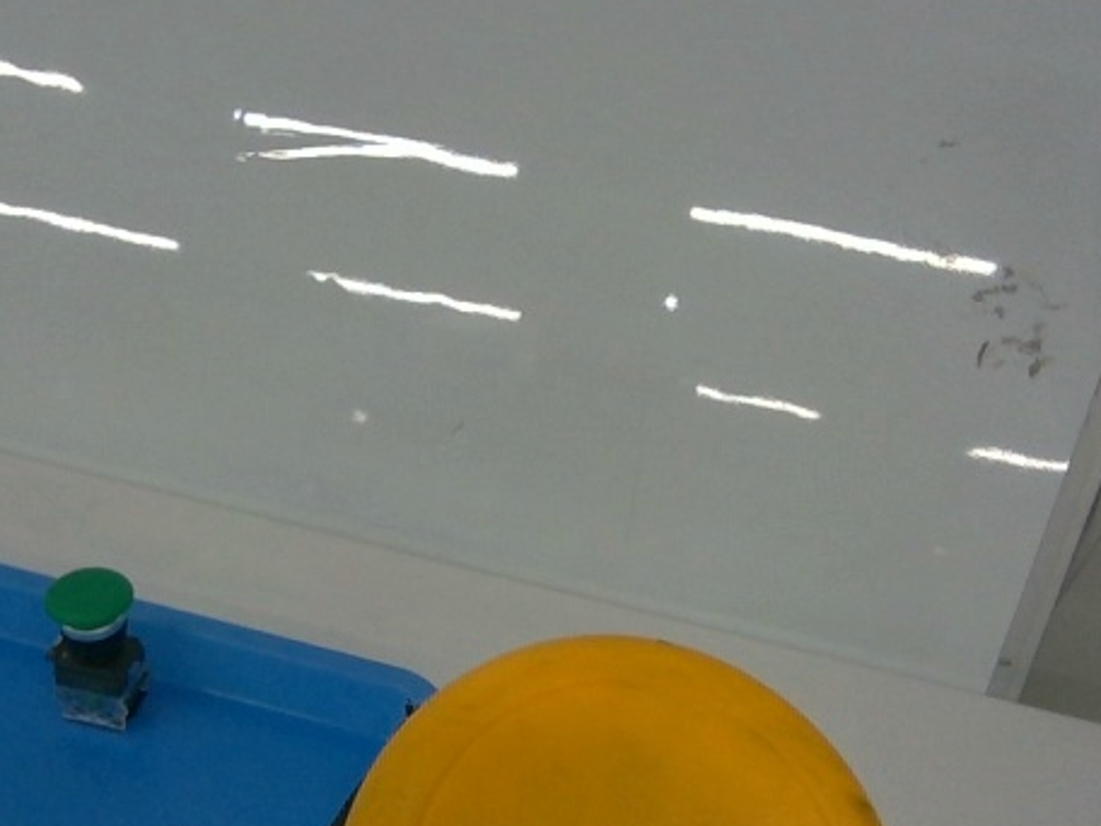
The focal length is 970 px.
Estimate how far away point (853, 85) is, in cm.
52.8
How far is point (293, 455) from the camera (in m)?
0.627
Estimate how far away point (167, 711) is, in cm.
47.8
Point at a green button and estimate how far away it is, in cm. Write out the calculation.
Location: (92, 597)
Edge pixels: (47, 598), (131, 598)
Size in pixels = 131 - 47 = 84 px
Actual size ~ 3.7 cm
Depth = focal length * actual size / size in pixels = 970 * 3.7 / 84 = 42.7 cm
